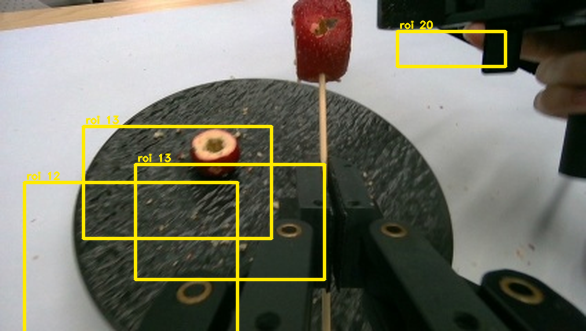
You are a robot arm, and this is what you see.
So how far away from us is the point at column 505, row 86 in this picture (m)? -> About 0.352 m.
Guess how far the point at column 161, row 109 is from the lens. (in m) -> About 0.206 m.
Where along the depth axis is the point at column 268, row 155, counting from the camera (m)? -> About 0.208 m.
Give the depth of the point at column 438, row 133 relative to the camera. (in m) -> About 0.271 m.
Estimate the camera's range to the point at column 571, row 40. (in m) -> About 0.154 m.
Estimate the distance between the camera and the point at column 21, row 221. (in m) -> About 0.161 m.
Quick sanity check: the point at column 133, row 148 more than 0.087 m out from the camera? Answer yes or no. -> Yes.
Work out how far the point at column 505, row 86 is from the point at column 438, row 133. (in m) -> About 0.158 m.
